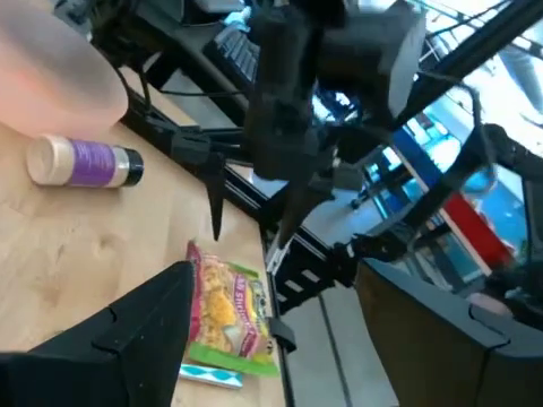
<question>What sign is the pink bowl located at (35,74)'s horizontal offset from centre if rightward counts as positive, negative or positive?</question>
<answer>negative</answer>
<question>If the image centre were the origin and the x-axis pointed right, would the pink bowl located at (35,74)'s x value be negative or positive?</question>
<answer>negative</answer>
